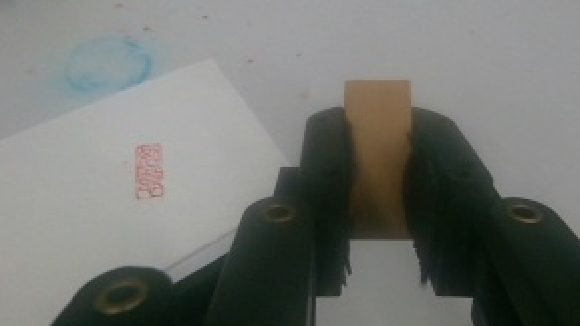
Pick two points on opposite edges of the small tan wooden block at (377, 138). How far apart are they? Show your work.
Physical size ≈ 3.6 cm
Opposite edges: (377, 80), (377, 237)
Size in the image = 237 - 80 = 157 px
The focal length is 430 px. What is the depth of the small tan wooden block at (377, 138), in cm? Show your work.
Depth = focal length · physical size / size in the image = 430 · 3.6 / 157 = 9.9 cm
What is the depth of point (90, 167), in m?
0.224
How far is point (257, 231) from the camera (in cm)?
6.8
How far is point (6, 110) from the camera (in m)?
0.234
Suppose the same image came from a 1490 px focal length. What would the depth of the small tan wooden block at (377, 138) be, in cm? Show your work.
Depth = focal length · physical size / size in the image = 1490 · 3.6 / 157 = 34.2 cm
